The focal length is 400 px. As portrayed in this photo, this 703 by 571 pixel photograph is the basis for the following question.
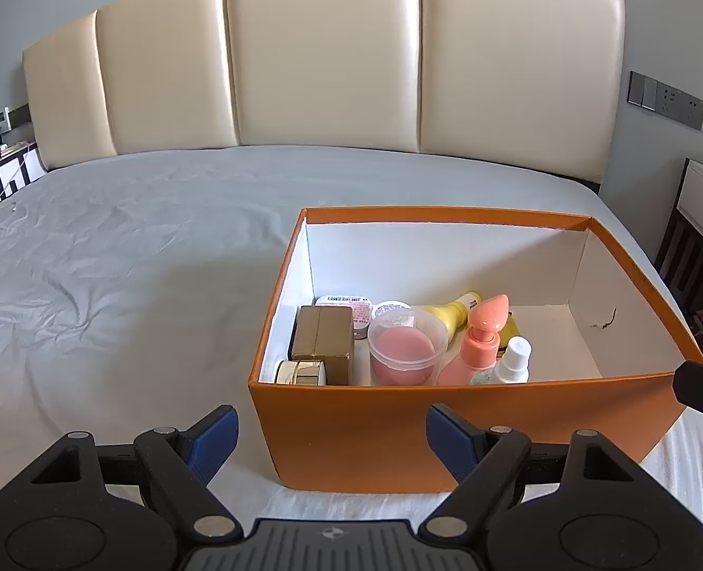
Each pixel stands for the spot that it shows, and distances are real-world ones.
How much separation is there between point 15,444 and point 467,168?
872mm

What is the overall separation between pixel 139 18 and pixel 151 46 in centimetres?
9.8

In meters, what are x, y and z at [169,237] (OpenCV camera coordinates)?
(-0.277, -0.077, 0.560)

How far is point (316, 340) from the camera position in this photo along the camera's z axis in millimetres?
286

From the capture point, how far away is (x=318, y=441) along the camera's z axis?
210 millimetres

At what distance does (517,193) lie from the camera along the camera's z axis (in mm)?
679

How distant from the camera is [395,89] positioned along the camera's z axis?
0.792 metres

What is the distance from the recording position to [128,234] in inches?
23.06

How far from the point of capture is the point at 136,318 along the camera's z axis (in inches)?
15.92

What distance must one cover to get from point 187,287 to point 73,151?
1093 mm

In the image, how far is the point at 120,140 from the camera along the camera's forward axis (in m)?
1.011

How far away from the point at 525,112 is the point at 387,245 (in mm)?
617

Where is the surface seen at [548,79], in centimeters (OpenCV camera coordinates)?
(42.2, -44.2, 68.2)

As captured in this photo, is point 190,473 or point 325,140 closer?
point 190,473

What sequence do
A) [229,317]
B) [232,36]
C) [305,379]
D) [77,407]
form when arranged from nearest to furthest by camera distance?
[305,379]
[77,407]
[229,317]
[232,36]

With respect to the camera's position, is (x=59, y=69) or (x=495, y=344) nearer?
(x=495, y=344)

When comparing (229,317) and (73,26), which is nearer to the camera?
(229,317)

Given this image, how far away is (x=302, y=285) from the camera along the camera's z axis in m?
0.338

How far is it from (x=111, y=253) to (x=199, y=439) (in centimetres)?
55.2

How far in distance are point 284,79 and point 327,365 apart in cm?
78.7

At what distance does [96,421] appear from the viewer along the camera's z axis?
11.25 inches

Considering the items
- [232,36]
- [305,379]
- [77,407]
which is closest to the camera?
[305,379]

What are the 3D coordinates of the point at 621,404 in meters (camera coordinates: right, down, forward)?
(0.165, 0.068, 0.191)
